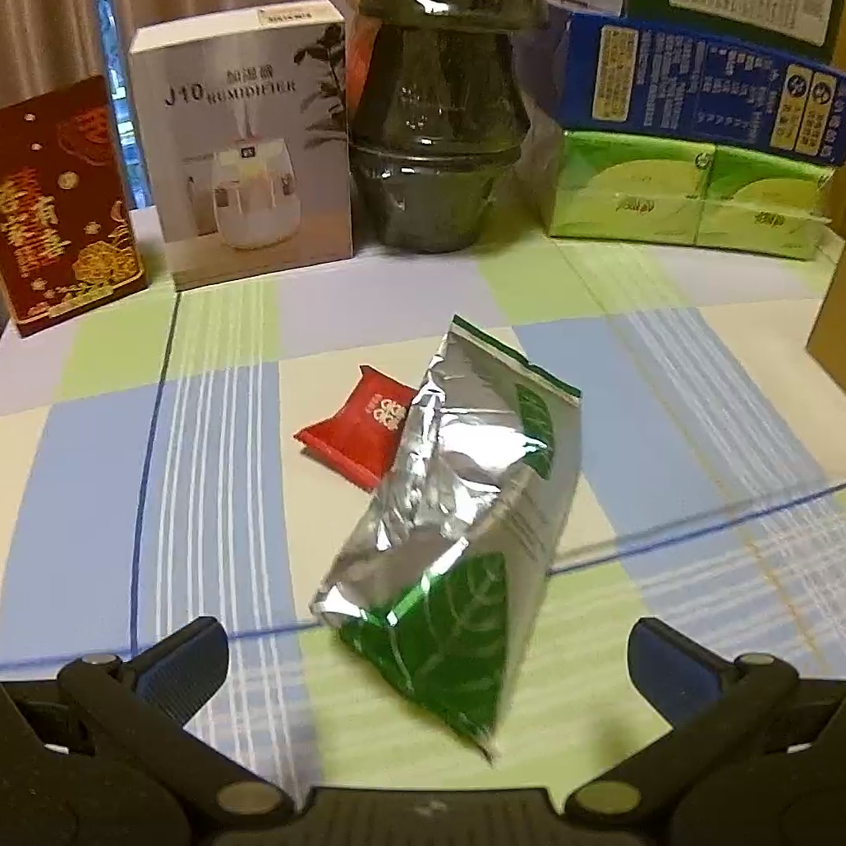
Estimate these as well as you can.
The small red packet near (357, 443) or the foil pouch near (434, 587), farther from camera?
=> The small red packet sits farther back.
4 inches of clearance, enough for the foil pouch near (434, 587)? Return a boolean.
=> true
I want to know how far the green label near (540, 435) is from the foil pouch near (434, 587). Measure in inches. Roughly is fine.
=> ~3 inches
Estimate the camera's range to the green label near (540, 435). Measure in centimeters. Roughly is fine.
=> The camera is 25 centimeters from the green label near (540, 435).
